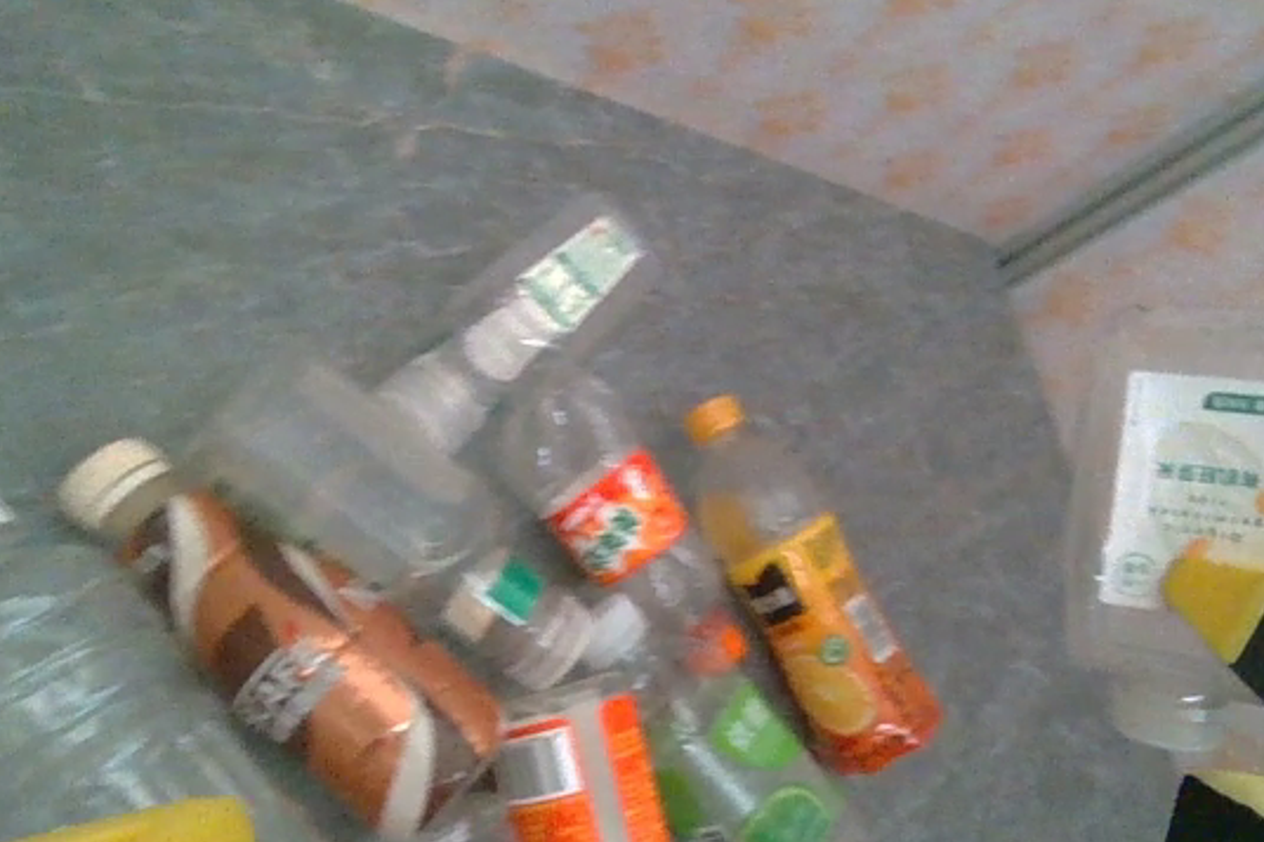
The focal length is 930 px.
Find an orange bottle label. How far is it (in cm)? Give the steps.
Position in the image: (857, 685)
Edges: (779, 542), (897, 755)
Apparent size = √((897 − 779)² + (755 − 542)²) = 244 px
True size ≈ 11.9 cm
Distance = focal length × true size / apparent size = 930 × 11.9 / 244 = 45.4 cm
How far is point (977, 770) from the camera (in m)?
0.576
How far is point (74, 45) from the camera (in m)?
0.378
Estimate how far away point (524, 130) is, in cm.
52.9
